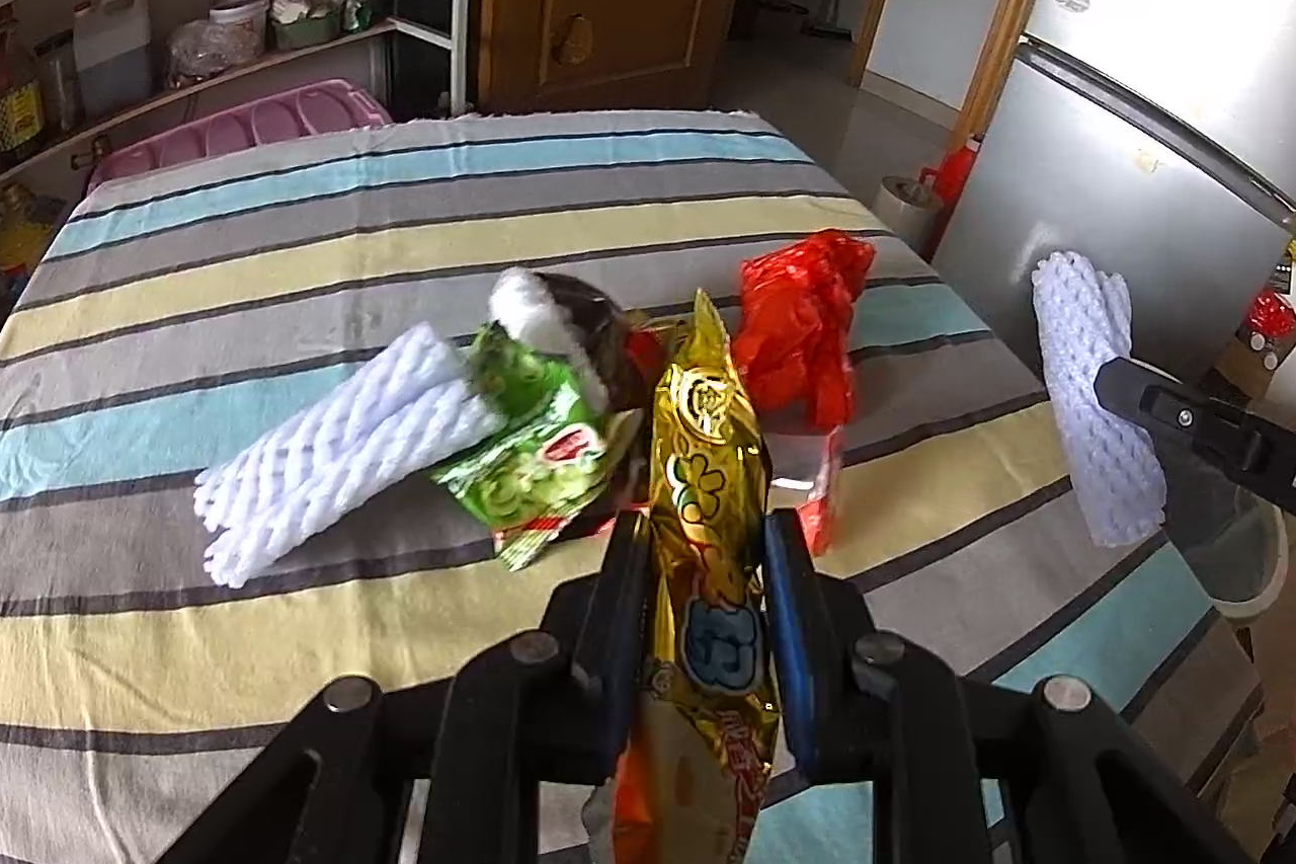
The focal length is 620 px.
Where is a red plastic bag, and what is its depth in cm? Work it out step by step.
Location: (799, 295)
Opposite edges: (743, 318), (847, 331)
Size in the image = √((847 − 743)² + (331 − 318)²) = 105 px
Actual size ≈ 4.4 cm
Distance = focal length × actual size / size in the image = 620 × 4.4 / 105 = 26.0 cm
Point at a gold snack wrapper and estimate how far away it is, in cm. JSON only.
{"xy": [669, 825], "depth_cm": 7.8}
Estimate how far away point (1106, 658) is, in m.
0.187
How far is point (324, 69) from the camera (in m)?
0.994
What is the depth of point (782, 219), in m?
0.382
